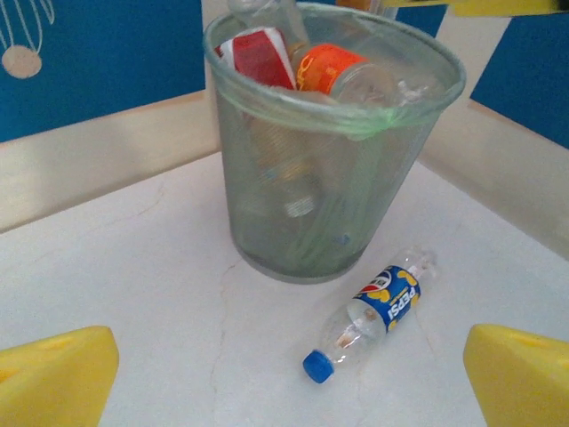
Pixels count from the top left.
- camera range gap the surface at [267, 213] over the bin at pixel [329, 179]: 6 cm
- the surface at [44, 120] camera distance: 44 cm
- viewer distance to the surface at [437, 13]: 63 cm
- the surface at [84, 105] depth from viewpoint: 46 cm
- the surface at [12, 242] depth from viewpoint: 47 cm
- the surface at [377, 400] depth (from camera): 38 cm
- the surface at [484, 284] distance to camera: 51 cm
